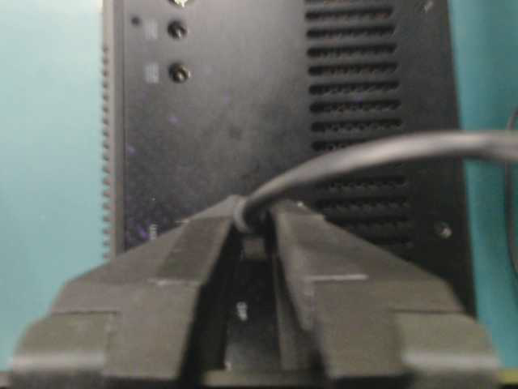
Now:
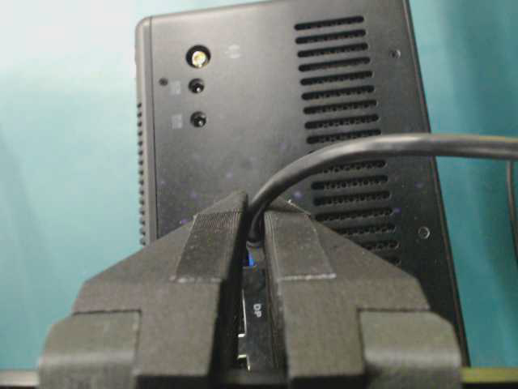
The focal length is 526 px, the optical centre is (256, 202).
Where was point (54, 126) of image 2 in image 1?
[12, 56]
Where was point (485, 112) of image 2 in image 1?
[496, 71]
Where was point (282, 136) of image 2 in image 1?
[280, 101]
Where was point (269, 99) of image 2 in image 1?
[266, 53]
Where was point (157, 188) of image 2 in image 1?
[125, 156]
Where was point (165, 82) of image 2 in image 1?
[138, 21]
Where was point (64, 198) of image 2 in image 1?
[23, 140]
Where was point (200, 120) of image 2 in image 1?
[180, 73]
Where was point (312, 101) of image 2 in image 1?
[318, 59]
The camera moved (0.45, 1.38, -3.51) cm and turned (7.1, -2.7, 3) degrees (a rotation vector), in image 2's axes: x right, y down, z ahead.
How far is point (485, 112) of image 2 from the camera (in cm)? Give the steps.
Match in image 1: (496, 71)
Lens distortion: small
With the camera's turn undone = (496, 71) rotated by (-7.1, 2.7, -3) degrees = (515, 123)
Disparity in x = 515 - 485 = 30 px
Pixels from centre = 515 - 256 = 259 px
Depth = (focal length × move right - pixels from centre × move ahead) / disparity = (526 × 0.45 - 259 × (-3.51)) / 30 = (236.7 - (-909.09)) / 30 = 1145.79 / 30 = 38.2 cm
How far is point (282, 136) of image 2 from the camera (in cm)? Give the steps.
Match in image 1: (280, 101)
Lens distortion: small
With the camera's turn undone = (280, 101) rotated by (-7.1, 2.7, -3) degrees = (301, 165)
Disparity in y = 165 - 136 = 29 px
Pixels from centre = 165 - 202 = -37 px
Depth = (focal length × move down - pixels from centre × move ahead) / disparity = (526 × 1.38 - (-37) × (-3.51)) / 29 = (725.88 - 129.87) / 29 = 596.01 / 29 = 20.6 cm
